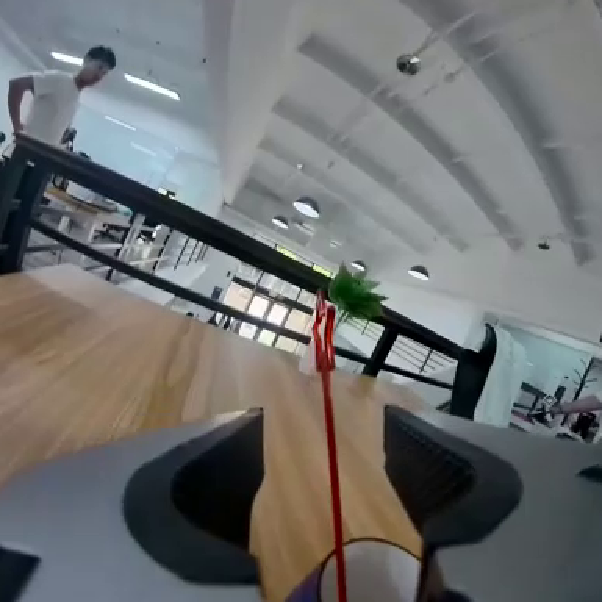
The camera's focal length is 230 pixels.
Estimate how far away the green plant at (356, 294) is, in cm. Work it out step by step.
Physical size ≈ 9.8 cm
Opposite edges: (353, 274), (360, 319)
Size in pixels = √((360 - 353)² + (319 - 274)²) = 46 px
Distance from the camera = focal length × physical size / size in pixels = 230 × 9.8 / 46 = 49.0 cm
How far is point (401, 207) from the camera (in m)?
5.39
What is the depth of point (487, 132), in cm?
238.2
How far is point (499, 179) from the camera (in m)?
3.03
